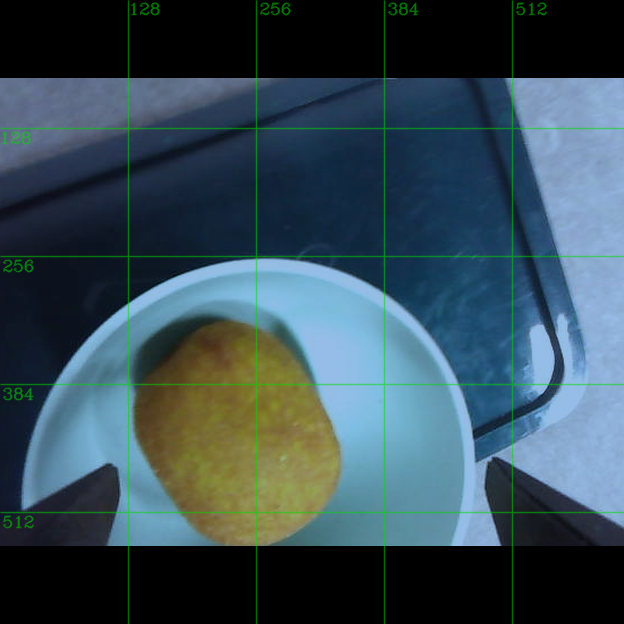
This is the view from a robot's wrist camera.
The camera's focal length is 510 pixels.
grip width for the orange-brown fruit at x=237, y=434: 5 cm.
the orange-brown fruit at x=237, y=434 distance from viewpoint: 14 cm.
